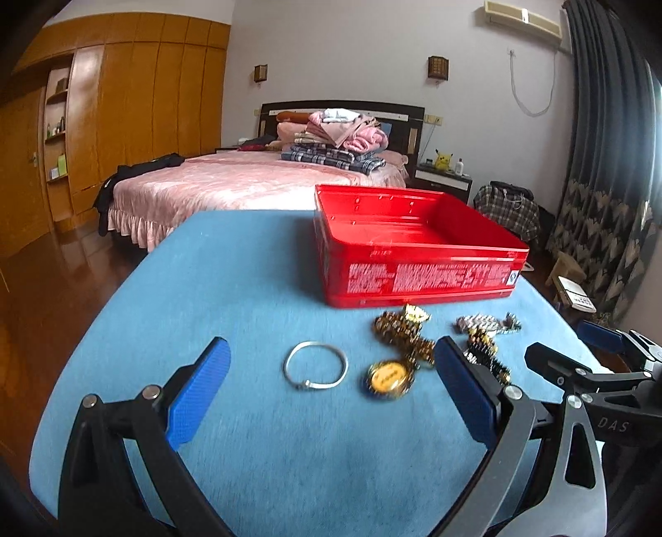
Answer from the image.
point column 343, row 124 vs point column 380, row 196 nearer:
Point column 380, row 196
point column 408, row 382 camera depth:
16.5 centimeters
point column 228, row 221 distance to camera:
42.3 centimeters
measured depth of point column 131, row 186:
98.2 centimeters
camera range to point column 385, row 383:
16.3 centimeters
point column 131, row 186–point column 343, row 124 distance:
122.5 centimeters
